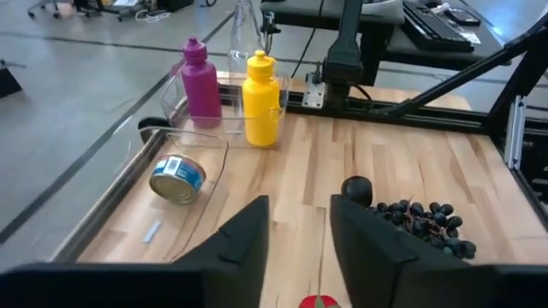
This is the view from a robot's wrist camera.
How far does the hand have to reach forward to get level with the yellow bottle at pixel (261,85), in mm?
429
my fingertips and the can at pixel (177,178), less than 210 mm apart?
no
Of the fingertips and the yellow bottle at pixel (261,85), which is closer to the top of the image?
the yellow bottle at pixel (261,85)
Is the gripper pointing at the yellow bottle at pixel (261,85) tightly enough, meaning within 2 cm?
no
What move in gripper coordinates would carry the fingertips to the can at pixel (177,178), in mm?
left: 165, down: 123, forward: 296
